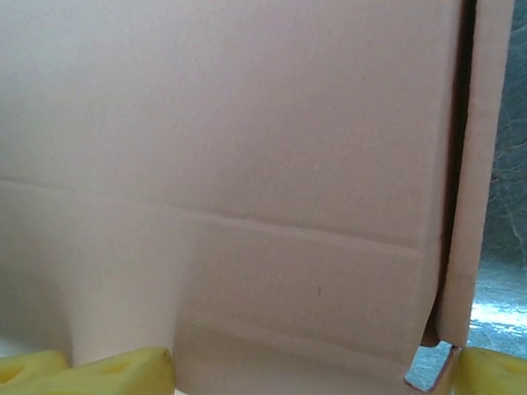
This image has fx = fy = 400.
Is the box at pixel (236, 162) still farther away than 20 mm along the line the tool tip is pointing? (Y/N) N.
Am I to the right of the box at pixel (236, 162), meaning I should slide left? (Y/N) Y.
